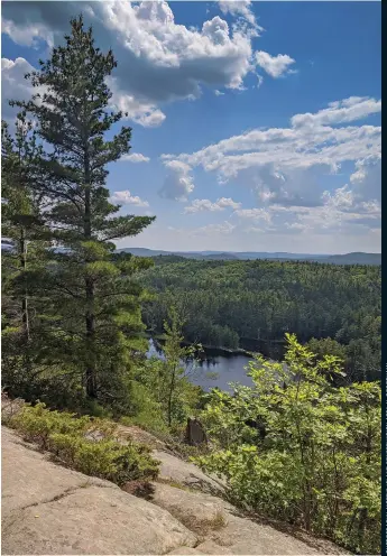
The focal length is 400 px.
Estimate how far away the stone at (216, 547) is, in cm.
393.6
